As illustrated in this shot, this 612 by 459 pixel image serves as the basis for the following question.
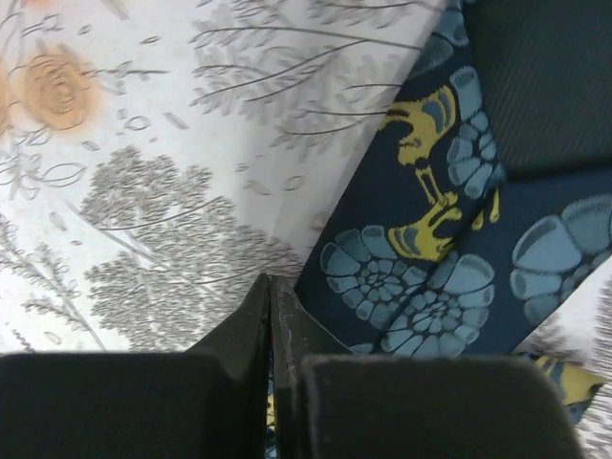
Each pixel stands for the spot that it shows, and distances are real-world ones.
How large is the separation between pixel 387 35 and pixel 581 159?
0.07m

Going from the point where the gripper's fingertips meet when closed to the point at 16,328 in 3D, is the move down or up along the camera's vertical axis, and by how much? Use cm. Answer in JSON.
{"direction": "down", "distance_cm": 2.7}

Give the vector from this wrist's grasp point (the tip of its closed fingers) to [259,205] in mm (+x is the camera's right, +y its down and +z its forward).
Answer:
(-4, -29, -5)

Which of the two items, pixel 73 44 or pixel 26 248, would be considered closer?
pixel 73 44

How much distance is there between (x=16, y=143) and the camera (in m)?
0.15

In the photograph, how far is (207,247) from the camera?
6.00 inches

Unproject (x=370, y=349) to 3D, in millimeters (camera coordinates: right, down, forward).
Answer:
(24, 45, 155)

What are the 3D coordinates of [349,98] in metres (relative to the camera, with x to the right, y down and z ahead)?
(0.013, -0.040, 0.128)

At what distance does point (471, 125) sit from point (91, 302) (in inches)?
6.32

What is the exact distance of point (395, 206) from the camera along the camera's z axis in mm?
136

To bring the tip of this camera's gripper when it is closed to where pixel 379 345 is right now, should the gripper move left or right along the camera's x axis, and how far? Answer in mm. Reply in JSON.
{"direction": "right", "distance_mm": 39}

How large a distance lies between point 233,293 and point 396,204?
0.224ft

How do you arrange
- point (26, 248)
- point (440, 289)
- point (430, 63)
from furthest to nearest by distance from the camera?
1. point (26, 248)
2. point (440, 289)
3. point (430, 63)

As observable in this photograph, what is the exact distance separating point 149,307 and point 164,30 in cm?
10.5

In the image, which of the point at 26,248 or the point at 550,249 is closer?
the point at 550,249

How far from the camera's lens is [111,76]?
0.14m

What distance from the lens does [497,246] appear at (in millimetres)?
135

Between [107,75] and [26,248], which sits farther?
[26,248]

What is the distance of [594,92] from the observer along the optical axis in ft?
0.39

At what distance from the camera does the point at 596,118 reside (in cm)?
11.9

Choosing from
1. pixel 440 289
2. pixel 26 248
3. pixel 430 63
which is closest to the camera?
pixel 430 63

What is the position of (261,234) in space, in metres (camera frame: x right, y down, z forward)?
(-0.016, 0.002, 0.147)

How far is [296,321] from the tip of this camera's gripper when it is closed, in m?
0.05

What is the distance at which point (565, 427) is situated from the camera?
0.03m

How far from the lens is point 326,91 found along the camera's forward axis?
128mm

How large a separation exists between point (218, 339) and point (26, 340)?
0.508 feet

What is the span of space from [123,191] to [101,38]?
0.174 feet
